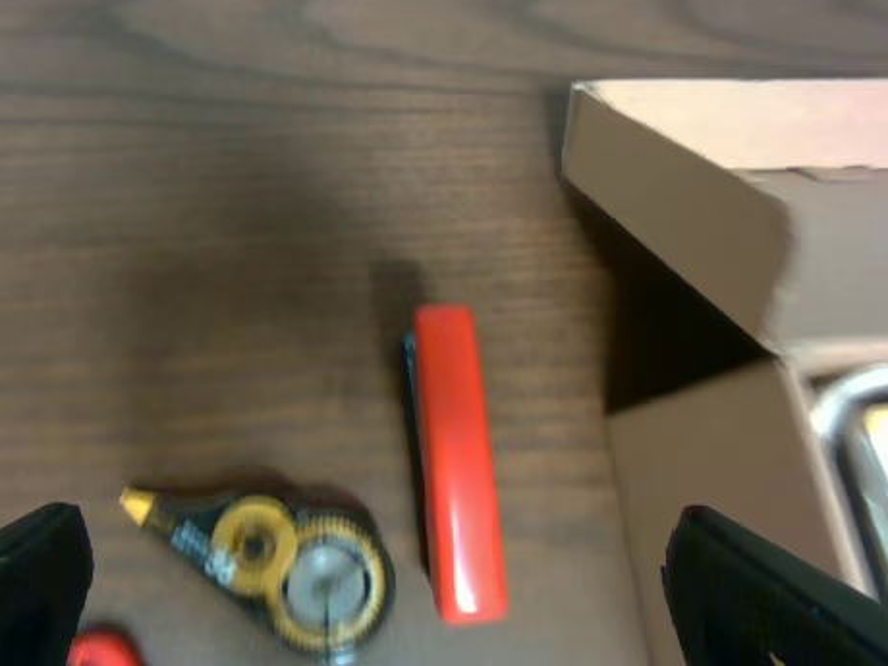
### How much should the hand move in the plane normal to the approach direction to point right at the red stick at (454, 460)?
right: 2.6 centimeters; down: 5.8 centimeters

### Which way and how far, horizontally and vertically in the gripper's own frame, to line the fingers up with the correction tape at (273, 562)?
left: 3.4 centimeters; down: 9.3 centimeters

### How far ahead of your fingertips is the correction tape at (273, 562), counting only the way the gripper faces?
8.2 centimeters

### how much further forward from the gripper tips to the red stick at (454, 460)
9.1 centimeters

